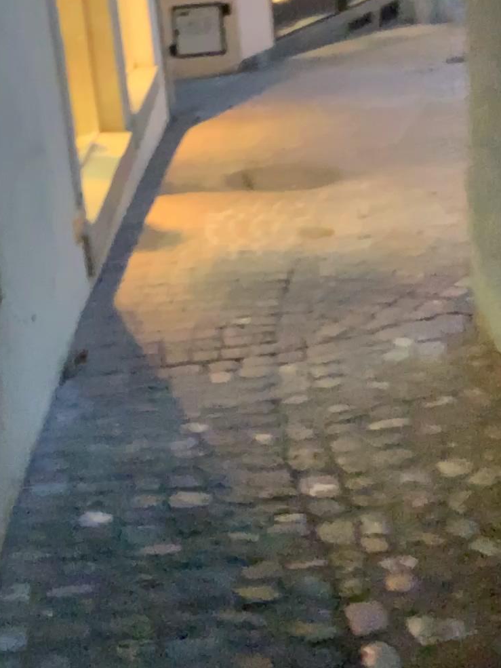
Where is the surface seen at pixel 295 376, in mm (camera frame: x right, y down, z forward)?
(141, 128, 3415)

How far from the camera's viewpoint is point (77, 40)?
4.72m

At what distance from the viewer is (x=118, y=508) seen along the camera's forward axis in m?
2.70

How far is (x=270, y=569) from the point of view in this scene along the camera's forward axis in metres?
2.42

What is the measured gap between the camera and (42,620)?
2272 millimetres

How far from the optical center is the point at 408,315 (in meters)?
3.79

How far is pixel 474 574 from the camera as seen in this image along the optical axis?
91.6 inches

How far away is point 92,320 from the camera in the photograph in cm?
405

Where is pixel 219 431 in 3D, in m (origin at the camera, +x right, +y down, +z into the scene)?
(-0.09, 0.27, 3.09)

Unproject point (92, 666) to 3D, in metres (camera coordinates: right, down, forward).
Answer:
(-0.30, 0.62, 2.12)

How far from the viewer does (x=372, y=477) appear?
276cm

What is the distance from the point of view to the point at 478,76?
3078 millimetres
